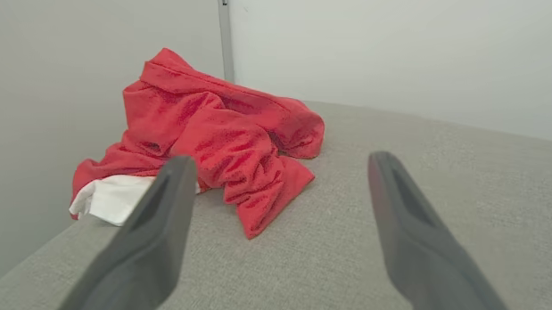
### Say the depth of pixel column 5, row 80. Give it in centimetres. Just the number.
50

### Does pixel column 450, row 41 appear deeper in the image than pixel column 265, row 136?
Yes.

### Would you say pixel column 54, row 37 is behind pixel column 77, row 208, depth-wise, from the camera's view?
Yes.

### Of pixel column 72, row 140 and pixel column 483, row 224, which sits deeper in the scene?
pixel column 72, row 140

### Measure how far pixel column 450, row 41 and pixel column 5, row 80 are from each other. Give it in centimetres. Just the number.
59

